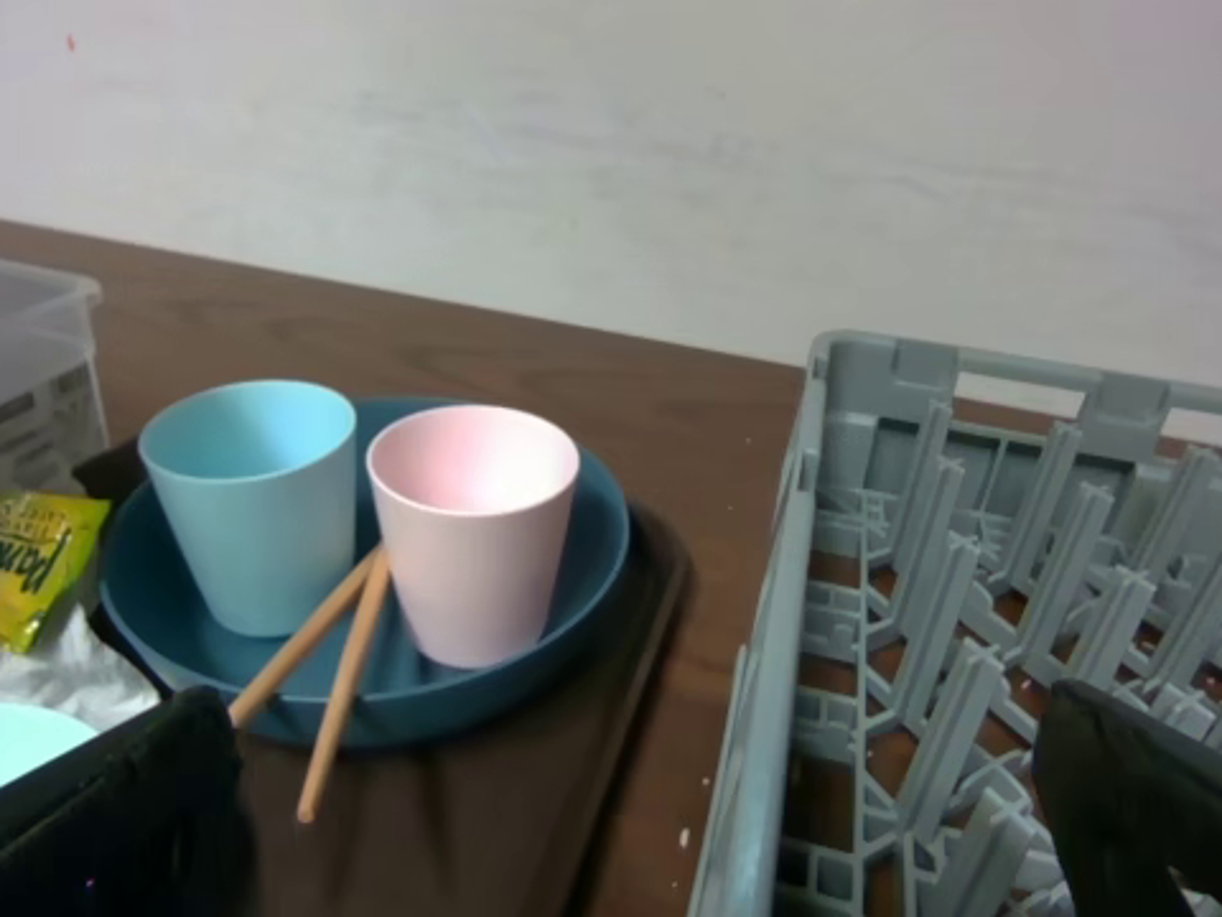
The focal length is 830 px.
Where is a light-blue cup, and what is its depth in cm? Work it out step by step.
Location: (248, 449)
Edge pixels: (248, 383), (248, 635)
Size in the image = 635 − 383 = 252 px
Actual size ≈ 9.9 cm
Depth = focal length × actual size / size in the image = 830 × 9.9 / 252 = 32.6 cm
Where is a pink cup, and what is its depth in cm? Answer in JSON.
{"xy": [474, 462], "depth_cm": 32.7}
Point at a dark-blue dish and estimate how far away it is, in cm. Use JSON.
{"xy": [423, 699], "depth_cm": 26.6}
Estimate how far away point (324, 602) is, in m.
0.29
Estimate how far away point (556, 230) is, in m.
0.61
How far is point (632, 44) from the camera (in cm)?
53.5
